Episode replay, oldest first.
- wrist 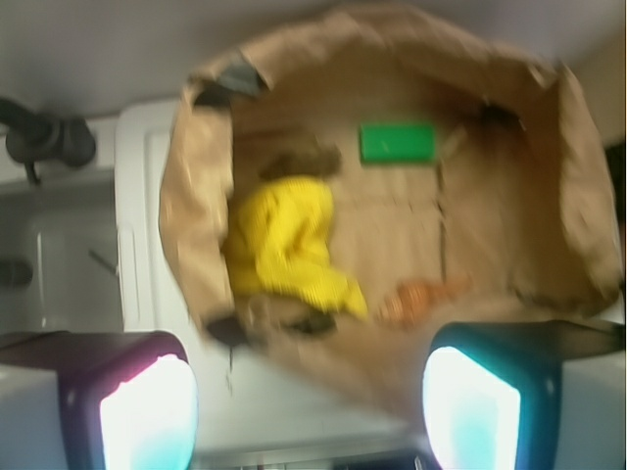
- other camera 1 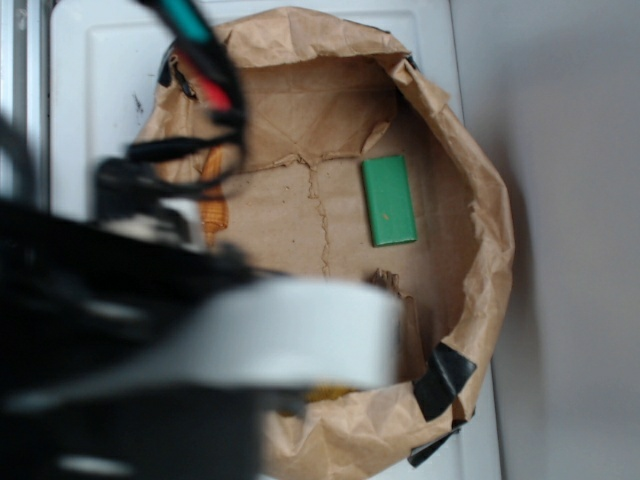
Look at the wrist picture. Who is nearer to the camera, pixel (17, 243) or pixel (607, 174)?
pixel (607, 174)

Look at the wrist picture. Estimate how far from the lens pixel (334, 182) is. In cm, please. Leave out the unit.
27.5

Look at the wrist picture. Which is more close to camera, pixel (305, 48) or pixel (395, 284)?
pixel (305, 48)

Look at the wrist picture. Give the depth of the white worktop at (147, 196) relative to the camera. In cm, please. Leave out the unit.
26.8

